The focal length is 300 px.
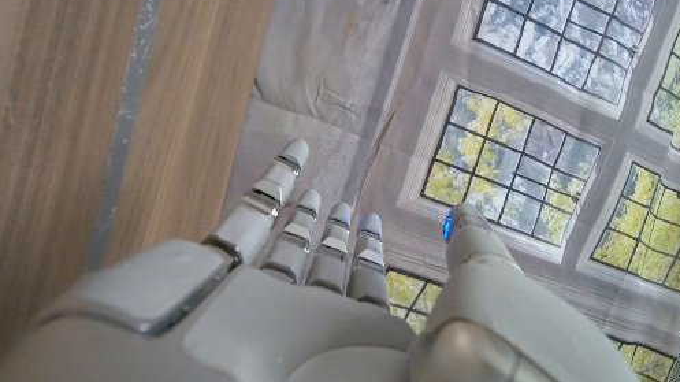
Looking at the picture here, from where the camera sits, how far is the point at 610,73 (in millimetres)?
487

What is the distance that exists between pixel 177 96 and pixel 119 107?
6.6 cm

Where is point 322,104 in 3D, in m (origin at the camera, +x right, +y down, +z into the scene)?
(-0.026, -0.116, 0.458)

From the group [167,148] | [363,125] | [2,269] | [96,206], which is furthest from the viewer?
[363,125]

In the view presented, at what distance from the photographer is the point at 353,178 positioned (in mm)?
457

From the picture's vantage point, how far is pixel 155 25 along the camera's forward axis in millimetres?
211

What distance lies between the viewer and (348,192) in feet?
1.498

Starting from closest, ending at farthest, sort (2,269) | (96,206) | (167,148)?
(2,269), (96,206), (167,148)

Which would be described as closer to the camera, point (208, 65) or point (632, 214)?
point (208, 65)

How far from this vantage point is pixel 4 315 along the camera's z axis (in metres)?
0.148

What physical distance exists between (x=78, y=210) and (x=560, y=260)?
0.619m

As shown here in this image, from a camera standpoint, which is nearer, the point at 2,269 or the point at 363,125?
the point at 2,269

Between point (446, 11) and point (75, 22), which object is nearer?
point (75, 22)

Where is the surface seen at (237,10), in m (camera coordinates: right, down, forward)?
(-0.108, -0.175, 0.336)

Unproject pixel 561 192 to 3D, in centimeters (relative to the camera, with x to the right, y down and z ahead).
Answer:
(35.9, 0.3, 48.8)

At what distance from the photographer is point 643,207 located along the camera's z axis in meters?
0.511

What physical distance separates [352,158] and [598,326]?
0.521 metres

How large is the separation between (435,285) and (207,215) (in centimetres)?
35.0

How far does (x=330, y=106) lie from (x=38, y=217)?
13.99 inches

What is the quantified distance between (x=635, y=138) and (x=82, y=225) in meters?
0.721

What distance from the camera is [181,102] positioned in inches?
10.47

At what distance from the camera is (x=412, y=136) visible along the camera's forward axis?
1.505 feet

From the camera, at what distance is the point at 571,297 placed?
50.7 cm
